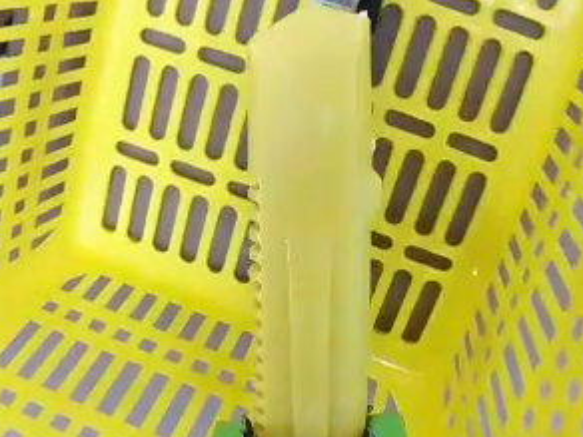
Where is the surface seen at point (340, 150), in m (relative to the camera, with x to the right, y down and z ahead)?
(0.009, -0.012, 0.127)

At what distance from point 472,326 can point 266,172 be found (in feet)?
0.656

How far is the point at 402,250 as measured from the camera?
0.313 m

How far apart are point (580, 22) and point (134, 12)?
0.607ft

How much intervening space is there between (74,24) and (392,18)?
12.8 centimetres

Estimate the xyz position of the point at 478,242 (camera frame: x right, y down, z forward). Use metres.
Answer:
(0.080, 0.010, 0.303)

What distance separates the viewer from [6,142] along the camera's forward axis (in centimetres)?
26.5

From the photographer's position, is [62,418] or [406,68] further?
[406,68]

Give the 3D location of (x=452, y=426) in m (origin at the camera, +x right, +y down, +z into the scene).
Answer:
(0.066, 0.084, 0.281)

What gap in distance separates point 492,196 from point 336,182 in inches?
7.25

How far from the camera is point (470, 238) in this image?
30.5 cm

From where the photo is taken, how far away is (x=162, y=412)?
0.274 m

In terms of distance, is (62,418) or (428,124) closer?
(62,418)

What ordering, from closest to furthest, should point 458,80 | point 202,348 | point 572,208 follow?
point 572,208 < point 458,80 < point 202,348

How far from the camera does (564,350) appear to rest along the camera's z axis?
20.6 cm

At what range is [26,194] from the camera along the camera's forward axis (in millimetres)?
293

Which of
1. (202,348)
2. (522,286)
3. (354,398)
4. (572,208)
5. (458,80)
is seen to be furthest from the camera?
(202,348)

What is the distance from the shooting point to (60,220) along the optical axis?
0.330 meters

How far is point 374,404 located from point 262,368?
183 millimetres

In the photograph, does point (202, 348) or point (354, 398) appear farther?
point (202, 348)

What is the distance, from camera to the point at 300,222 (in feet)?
0.431

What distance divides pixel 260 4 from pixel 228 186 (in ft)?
0.266

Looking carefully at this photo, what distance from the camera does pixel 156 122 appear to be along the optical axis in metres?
0.319
